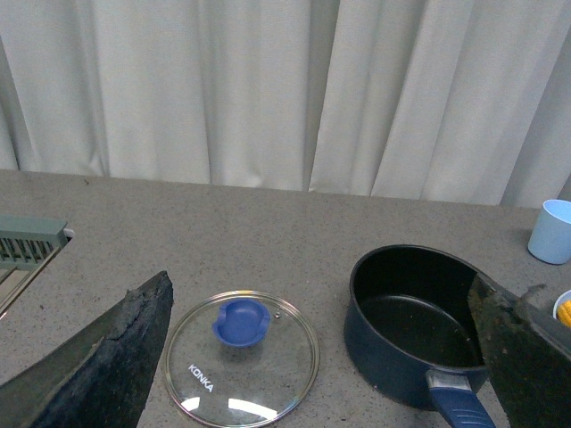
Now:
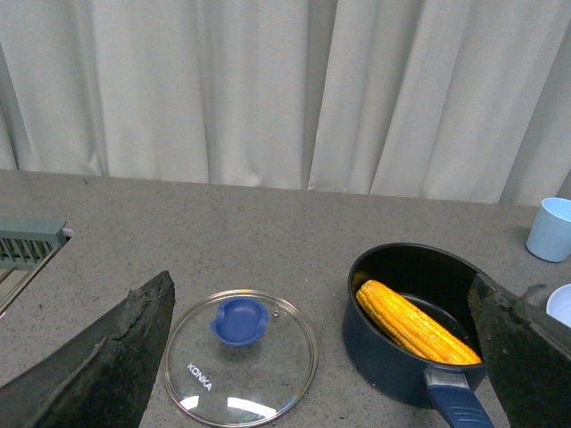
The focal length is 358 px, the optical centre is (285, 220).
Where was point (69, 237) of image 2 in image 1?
[70, 238]
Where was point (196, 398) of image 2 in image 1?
[197, 399]
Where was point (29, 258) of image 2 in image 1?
[30, 258]
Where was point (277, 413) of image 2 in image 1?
[278, 415]
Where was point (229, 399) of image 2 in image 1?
[230, 400]
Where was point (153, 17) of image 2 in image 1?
[155, 18]
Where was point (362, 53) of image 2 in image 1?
[364, 55]
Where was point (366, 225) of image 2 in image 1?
[367, 226]
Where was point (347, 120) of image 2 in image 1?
[348, 122]
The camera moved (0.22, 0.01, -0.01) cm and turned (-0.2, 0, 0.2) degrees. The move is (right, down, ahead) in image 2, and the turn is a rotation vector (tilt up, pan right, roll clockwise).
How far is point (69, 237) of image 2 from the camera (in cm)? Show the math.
In image 1: (70, 238)
Lens distortion: small
Without the rotation = (70, 238) rotated by (0.2, 0, -0.2) degrees = (70, 237)
Disparity in x = 70 - 69 = 1 px, too small to triangulate
Depth ≈ 58.1 cm
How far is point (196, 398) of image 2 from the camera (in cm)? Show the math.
In image 1: (197, 399)
Lens distortion: small
Without the rotation = (197, 399) rotated by (0.2, 0, -0.2) degrees = (198, 398)
Disparity in x = 198 - 196 = 2 px, too small to triangulate
Depth ≈ 35.1 cm
